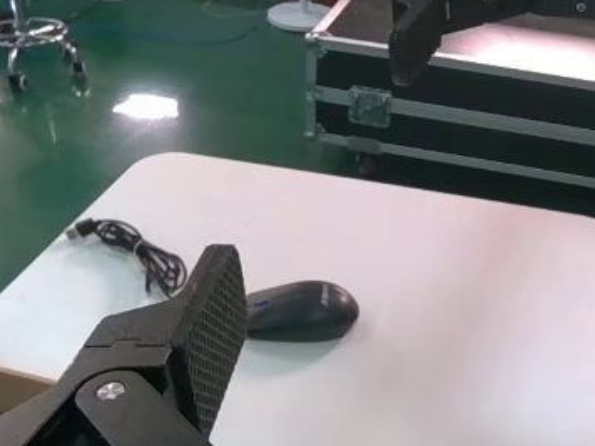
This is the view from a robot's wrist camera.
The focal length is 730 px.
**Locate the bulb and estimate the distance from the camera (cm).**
not visible

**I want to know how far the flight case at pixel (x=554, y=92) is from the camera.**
~180.7 cm

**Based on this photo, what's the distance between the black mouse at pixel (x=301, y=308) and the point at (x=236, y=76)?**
~232.5 cm

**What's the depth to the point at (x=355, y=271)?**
~74.0 cm

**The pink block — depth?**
pink block not visible

